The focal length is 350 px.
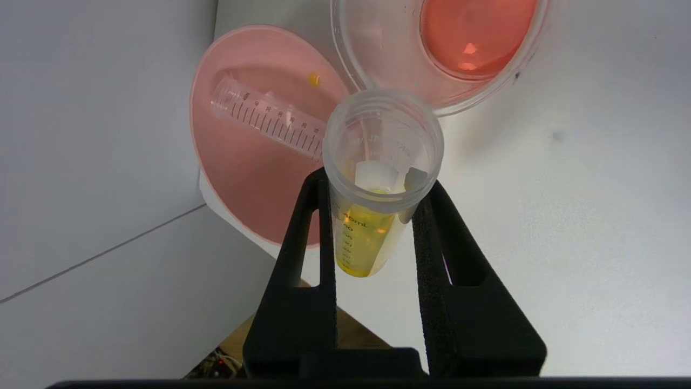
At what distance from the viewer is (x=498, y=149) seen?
22.9 centimetres

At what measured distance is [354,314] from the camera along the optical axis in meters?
0.359

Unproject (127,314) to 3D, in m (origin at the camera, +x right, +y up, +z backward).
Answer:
(-0.264, -0.150, -0.423)

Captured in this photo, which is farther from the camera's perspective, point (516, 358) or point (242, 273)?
point (242, 273)

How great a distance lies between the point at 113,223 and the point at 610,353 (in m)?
0.427

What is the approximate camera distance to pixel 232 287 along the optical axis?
644mm

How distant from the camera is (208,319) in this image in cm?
62.4

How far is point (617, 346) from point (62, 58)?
0.421 meters

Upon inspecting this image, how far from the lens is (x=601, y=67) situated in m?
0.187

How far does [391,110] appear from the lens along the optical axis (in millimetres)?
103

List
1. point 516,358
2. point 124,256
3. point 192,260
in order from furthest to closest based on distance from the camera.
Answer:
point 192,260 > point 124,256 > point 516,358

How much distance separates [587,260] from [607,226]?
0.027 metres

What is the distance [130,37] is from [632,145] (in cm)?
33.8

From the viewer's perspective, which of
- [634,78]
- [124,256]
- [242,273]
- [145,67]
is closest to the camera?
[634,78]

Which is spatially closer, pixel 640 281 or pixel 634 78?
pixel 634 78

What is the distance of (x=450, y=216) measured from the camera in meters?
0.099

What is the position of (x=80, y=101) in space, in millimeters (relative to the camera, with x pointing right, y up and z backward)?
(-191, 66, -252)

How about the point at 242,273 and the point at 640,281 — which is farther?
the point at 242,273

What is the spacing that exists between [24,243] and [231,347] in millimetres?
2336

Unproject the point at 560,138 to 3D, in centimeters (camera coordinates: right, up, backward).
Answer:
(13.2, 3.2, -20.9)

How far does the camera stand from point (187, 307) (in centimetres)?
54.0

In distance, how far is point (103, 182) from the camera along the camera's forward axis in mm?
303

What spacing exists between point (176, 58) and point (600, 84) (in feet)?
1.015
